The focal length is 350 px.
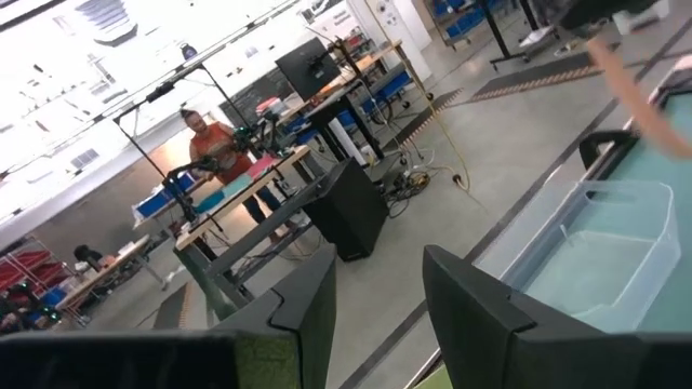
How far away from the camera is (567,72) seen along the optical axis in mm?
3118

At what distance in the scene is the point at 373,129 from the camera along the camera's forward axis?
4.18 metres

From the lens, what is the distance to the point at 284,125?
11.798 ft

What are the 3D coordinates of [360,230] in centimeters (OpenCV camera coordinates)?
(8.2, 23.7, 251.5)

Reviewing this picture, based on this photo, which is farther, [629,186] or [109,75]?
[109,75]

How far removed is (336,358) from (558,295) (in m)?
1.64

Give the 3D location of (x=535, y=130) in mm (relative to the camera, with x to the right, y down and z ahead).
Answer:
(1413, -510, 2635)

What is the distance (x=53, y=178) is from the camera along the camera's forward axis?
163.10 inches

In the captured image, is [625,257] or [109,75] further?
[109,75]

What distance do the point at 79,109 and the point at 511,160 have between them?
454.5 centimetres

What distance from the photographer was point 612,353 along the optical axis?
40 millimetres

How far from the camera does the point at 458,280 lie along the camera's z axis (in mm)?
79

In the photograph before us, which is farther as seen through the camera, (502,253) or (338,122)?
(338,122)

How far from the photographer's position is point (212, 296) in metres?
2.76

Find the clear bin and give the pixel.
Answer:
[606, 238]

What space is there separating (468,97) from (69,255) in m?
5.65

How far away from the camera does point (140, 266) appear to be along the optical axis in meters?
5.77

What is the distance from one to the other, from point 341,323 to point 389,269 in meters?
0.45
